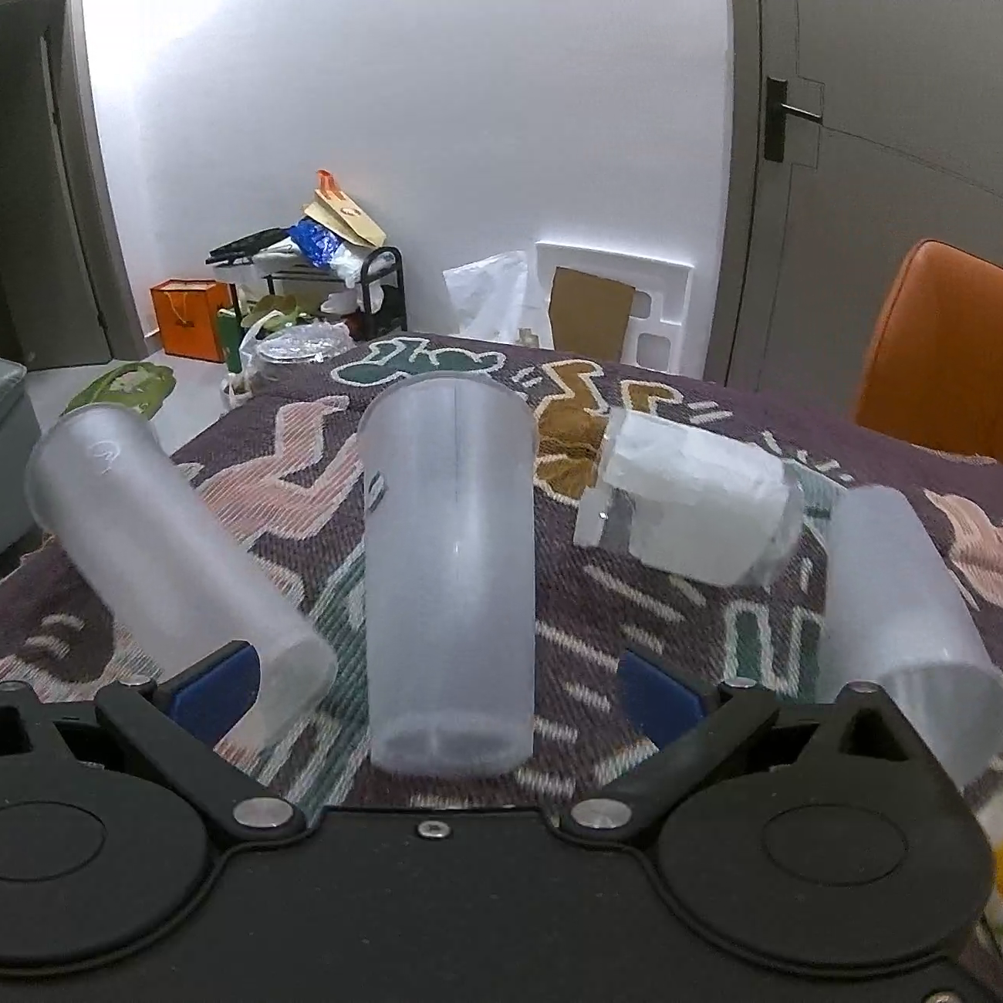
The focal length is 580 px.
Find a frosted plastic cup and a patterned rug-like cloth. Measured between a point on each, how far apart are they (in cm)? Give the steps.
Frosted plastic cup: pixel (448, 444), depth: about 21.9 cm
Patterned rug-like cloth: pixel (277, 468), depth: about 35.2 cm
Gap in the image plane: about 10.3 cm
Depth gap = 35.2 - 21.9 = 13.3 cm
Straight-line distance = sqrt(gap in the image plane^2 + depth gap^2) = sqrt(10.3^2 + 13.3^2) = 16.8 cm
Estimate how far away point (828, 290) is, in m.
1.149
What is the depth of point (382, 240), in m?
1.601
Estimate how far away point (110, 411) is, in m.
0.261
